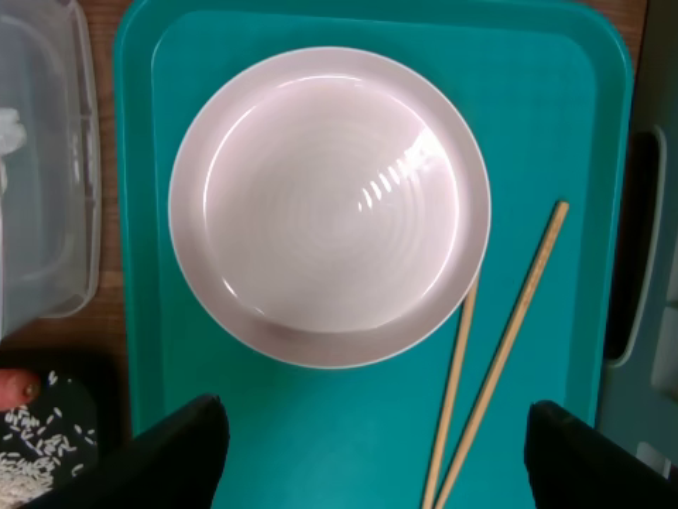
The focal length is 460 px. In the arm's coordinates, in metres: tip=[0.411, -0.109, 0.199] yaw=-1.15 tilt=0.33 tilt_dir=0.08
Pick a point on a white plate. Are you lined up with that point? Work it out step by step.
White plate: pixel (331, 191)
Spot straight below the gripper: (340, 265)
Gap right in the picture ≈ -0.006 m
Gap up in the picture ≈ 0.045 m
Picture right, in the arm's axes = (cos(yaw), sin(yaw)) = (cos(-1.15), sin(-1.15)) = (0.408, -0.913)
Picture up, in the arm's axes = (-sin(yaw), cos(yaw)) = (0.913, 0.408)
Move = gap right × picture right + gap up × picture up = -0.006 × (0.408, -0.913) + 0.045 × (0.913, 0.408) = (0.039, 0.024) m
Goal = tip + move = (0.411, -0.109) + (0.039, 0.024) = (0.450, -0.085) m
Distance to move = √(0.039² + 0.024²) = 0.046 m
Lined up (within 0.02 m)? 0.046 ≥ 0.02, so no
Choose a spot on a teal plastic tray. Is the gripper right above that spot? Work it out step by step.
Teal plastic tray: pixel (526, 61)
Spot straight below the gripper: (340, 265)
Gap right in the picture ≈ 0.115 m
Gap up in the picture ≈ 0.127 m
Picture right, in the arm's axes = (cos(yaw), sin(yaw)) = (cos(-1.15), sin(-1.15)) = (0.408, -0.913)
Picture up, in the arm's axes = (-sin(yaw), cos(yaw)) = (0.913, 0.408)
Move = gap right × picture right + gap up × picture up = 0.115 × (0.408, -0.913) + 0.127 × (0.913, 0.408) = (0.163, -0.053) m
Goal = tip + move = (0.411, -0.109) + (0.163, -0.053) = (0.574, -0.162) m
Distance to move = √(0.163² + (-0.053)²) = 0.171 m
Lined up (within 0.02 m)? 0.171 ≥ 0.02, so no
